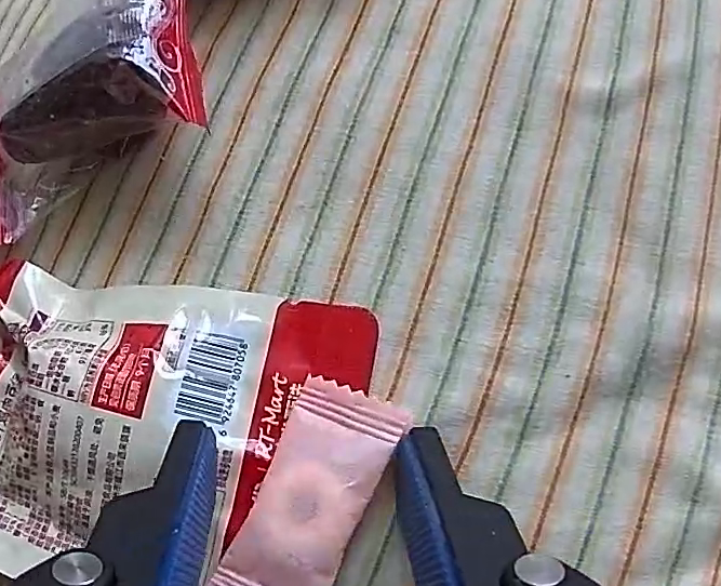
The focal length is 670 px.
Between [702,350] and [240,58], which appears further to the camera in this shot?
[240,58]

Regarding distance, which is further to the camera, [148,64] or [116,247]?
[116,247]

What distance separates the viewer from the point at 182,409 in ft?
0.420

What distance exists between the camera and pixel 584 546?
0.371 feet

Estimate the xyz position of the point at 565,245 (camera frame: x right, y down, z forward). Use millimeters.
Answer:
(42, -9, 132)

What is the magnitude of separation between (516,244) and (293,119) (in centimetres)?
6.0

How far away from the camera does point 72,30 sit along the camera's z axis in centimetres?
13.8

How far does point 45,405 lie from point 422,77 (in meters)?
0.112

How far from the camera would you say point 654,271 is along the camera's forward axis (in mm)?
126

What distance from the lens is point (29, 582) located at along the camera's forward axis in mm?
70

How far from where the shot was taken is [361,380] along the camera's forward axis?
13.2cm

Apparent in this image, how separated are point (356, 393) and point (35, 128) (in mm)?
98

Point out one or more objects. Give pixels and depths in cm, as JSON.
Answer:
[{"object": "pink sachet", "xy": [307, 510], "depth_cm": 12.1}]

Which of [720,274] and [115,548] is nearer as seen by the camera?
[115,548]

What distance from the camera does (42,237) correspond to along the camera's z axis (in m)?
0.161

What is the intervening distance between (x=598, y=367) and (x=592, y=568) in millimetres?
38

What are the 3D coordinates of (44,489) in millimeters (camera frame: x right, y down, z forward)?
(-67, 43, 128)

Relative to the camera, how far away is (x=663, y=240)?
0.127 metres
